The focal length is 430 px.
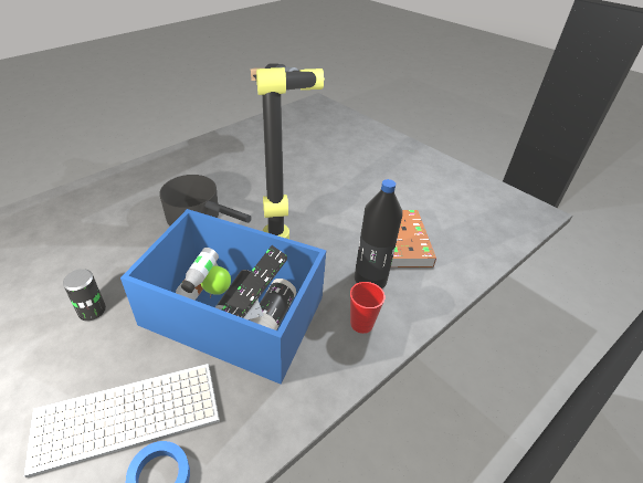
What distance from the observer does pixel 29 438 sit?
804 mm

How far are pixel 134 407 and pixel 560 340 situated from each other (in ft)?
5.532

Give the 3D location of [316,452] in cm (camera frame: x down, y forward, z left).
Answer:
(69.8, 147.4, 2.2)

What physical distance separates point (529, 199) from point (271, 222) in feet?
2.864

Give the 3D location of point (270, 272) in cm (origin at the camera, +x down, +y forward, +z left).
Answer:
(6.9, 96.1, 11.6)

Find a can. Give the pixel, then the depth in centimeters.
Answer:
(84, 294), 95.8 centimeters

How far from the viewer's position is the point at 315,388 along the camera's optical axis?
0.943m

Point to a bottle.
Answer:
(275, 303)

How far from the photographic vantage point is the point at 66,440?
80.3 centimetres

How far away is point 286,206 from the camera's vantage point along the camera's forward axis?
1.169 m

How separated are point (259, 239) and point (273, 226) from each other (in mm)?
169

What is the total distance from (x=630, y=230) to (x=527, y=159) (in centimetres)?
63.2

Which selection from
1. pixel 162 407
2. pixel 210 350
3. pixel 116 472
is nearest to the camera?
pixel 116 472

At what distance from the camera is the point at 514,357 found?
1.806 metres

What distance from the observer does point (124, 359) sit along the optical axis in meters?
0.954

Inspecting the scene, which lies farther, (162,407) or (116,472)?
(162,407)

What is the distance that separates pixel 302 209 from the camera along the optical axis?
1386mm

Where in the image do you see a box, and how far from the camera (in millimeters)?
(255, 282), 952 millimeters

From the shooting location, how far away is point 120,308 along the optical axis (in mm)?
1054

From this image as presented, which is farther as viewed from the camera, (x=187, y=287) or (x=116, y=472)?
(x=187, y=287)

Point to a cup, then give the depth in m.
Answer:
[367, 298], 1.057 m
